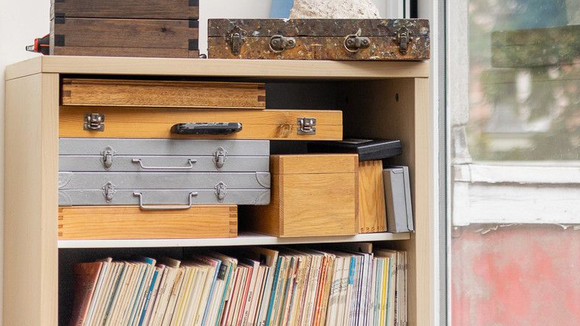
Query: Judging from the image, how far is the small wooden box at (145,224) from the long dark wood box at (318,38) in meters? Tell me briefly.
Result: It's about 0.39 metres.
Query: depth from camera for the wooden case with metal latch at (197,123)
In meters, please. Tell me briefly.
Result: Approximately 2.39 metres.
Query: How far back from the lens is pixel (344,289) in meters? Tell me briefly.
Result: Looks like 2.43 metres.
